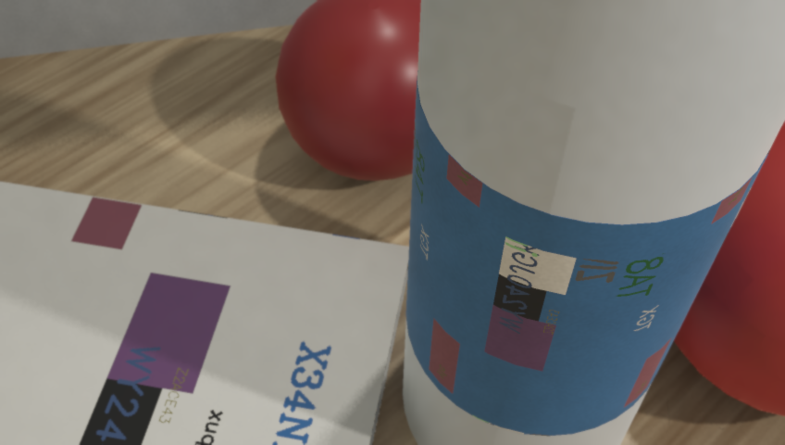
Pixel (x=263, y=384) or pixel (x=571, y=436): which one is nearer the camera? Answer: Pixel (x=571, y=436).
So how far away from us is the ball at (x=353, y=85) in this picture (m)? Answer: 0.249 meters.
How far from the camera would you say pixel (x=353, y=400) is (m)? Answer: 0.236 meters.
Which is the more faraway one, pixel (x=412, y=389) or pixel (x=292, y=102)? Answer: Pixel (x=292, y=102).
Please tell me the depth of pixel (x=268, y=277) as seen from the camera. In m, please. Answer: 0.258 meters.
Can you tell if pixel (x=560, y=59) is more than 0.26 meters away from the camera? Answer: Nope.
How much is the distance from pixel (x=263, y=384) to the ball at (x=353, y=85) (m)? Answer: 0.082 meters.
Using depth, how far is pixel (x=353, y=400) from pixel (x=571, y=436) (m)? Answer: 0.061 meters.
